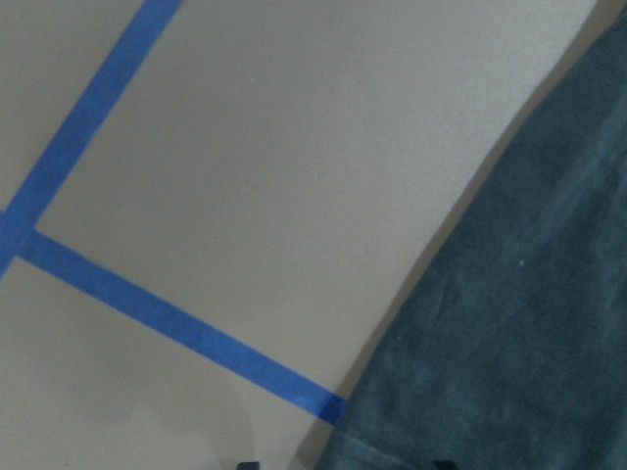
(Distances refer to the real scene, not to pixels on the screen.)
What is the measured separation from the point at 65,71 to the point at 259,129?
64 mm

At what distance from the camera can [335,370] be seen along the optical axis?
0.161 meters

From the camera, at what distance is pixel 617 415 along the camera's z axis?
17.1 centimetres

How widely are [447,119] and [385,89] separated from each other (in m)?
0.025

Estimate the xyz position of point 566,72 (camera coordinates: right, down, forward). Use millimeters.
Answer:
(96, -63, 173)

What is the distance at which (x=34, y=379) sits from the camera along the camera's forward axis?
0.476ft

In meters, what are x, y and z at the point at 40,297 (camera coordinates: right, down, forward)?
(-0.087, 0.019, 0.145)

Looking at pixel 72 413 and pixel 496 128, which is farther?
pixel 496 128

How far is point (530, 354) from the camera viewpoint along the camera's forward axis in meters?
0.169

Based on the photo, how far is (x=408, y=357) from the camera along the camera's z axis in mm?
162

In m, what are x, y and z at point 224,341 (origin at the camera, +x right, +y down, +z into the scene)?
(-0.030, 0.035, 0.154)

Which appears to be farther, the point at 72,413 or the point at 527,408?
the point at 527,408

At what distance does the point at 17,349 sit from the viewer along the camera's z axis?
144 millimetres

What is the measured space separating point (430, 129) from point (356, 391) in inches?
3.83

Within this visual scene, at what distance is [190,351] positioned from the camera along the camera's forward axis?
0.501ft

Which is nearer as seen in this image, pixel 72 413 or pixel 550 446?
pixel 72 413

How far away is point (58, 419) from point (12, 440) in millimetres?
15

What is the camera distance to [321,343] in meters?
0.160

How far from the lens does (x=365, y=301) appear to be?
16.2 cm

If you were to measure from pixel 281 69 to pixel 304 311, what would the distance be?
0.276ft

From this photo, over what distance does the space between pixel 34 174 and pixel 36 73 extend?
3.2cm
